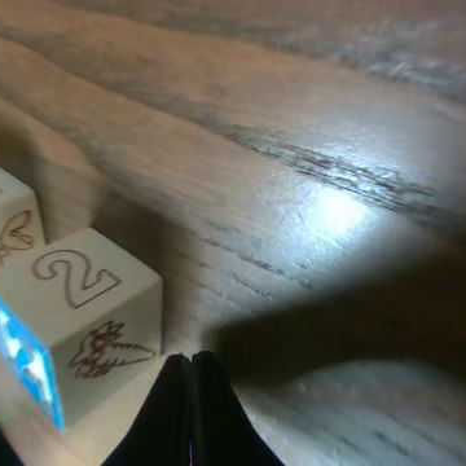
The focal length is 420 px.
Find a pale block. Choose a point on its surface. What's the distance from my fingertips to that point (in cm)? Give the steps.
Where the fingertips would meet: pixel (184, 385), depth ≈ 9.5 cm
Pale block: pixel (75, 299), depth ≈ 8.8 cm
Ahead = object depth − fingertip depth = 8.8 − 9.5 = -0.7 cm
Right of the fingertips ≈ -2.3 cm
Down from the fingertips ≈ -2.0 cm
Distance = √(ahead² + right² + down²) = √((-0.7)² + (-2.3)² + (-2.0)²) = 3.1 cm
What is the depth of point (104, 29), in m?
0.076
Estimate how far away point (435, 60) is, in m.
0.042
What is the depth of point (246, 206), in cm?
6.8
